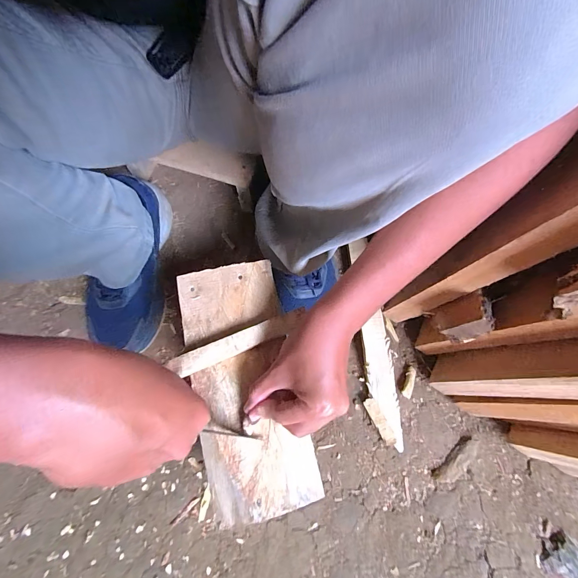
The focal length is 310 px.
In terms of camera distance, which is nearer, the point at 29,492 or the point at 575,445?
the point at 575,445

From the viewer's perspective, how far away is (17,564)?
1.279 feet

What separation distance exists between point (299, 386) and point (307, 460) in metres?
0.110

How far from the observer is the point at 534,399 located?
0.343m

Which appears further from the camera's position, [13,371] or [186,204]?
[186,204]

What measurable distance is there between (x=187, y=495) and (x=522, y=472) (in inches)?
18.58

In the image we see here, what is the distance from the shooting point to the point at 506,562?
403mm

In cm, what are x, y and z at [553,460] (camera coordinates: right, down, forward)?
(34.1, 22.1, 40.1)

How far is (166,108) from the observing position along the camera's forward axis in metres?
0.350

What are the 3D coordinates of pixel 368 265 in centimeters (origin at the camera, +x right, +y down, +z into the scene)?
(7.0, -2.0, 27.3)

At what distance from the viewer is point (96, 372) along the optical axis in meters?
0.159

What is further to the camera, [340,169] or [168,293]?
[168,293]

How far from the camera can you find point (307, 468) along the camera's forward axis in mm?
332

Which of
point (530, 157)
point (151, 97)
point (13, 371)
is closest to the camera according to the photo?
point (13, 371)

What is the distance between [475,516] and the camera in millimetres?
422

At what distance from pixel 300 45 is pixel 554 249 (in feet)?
0.841

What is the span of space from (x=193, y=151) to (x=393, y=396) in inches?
18.25

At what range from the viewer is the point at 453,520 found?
1.379 ft

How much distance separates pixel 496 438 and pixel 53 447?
0.540 metres

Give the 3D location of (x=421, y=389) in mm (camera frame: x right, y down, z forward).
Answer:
(206, 155, 481)

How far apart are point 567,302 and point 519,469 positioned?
34.2cm

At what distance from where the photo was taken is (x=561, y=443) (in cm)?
37.5

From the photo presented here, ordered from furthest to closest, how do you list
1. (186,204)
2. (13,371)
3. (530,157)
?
(186,204)
(530,157)
(13,371)
